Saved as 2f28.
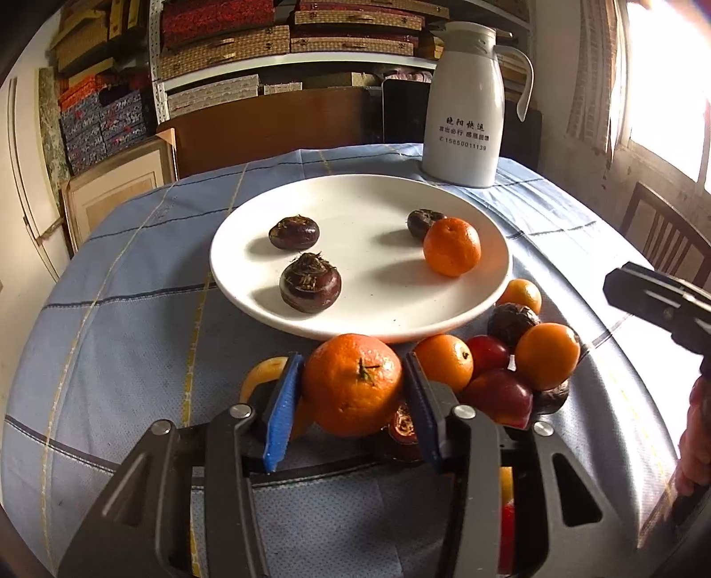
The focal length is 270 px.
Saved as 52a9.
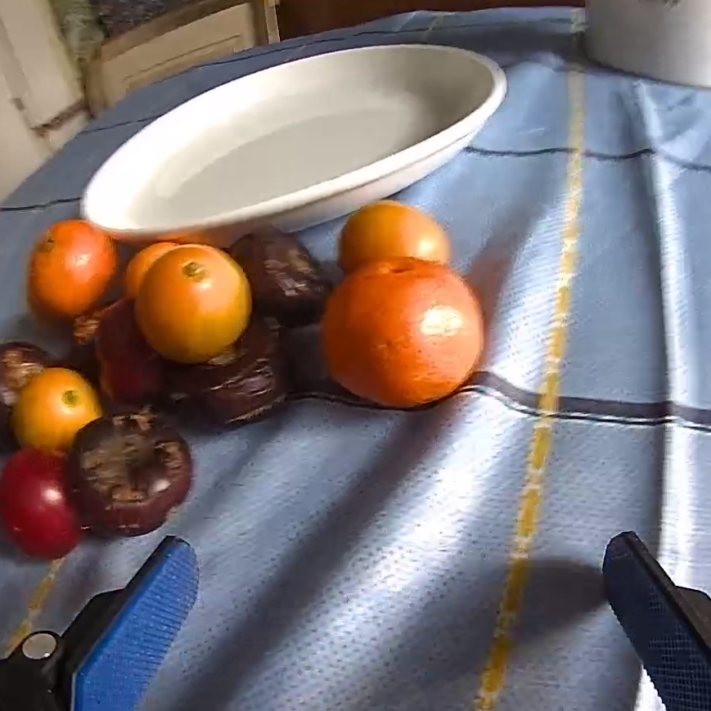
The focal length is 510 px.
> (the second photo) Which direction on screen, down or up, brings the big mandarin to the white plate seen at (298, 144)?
up
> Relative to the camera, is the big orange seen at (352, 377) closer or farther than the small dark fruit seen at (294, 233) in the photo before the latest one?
closer
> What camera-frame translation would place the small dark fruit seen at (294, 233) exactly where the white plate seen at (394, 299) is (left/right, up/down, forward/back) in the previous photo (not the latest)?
7.9 centimeters right, then 5.6 centimeters down, then 3.8 centimeters back
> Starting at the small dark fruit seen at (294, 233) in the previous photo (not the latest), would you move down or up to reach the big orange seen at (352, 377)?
down
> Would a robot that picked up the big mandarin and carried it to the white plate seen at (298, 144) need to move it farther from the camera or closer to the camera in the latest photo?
farther
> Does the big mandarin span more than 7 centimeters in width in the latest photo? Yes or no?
no
